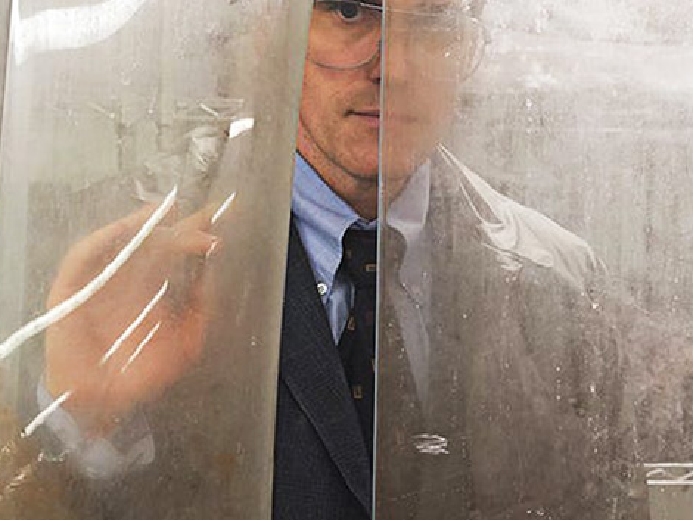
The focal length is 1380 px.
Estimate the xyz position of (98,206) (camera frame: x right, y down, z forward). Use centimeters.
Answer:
(-20, -4, 108)

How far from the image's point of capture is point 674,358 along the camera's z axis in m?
1.12

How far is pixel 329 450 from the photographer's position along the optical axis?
49.3 inches

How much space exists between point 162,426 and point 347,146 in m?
0.38

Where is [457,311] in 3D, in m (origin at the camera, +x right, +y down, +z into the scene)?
(0.09, 0.04, 1.10)

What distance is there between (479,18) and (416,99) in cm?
8

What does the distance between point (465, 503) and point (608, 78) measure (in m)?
0.36

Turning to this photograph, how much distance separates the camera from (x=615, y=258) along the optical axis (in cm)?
112

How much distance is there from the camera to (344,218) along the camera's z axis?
52.8 inches

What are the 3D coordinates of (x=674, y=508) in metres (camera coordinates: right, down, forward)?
(0.27, 0.20, 1.13)

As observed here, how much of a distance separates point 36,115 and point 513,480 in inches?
18.9

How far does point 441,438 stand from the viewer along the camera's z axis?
1106mm

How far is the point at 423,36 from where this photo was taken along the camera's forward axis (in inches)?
42.9

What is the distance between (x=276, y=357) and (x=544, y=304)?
0.22m

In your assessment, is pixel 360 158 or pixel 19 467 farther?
pixel 360 158

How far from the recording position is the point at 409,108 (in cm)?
108

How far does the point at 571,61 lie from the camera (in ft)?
3.63

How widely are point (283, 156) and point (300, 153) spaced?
0.25m

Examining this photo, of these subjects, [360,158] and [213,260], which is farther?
[360,158]

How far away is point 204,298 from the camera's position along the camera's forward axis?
3.56ft
